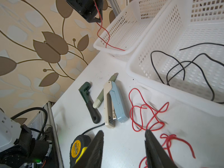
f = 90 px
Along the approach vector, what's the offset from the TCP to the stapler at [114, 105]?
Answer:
about 17.2 cm
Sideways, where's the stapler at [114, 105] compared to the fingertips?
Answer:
left 2.6 cm
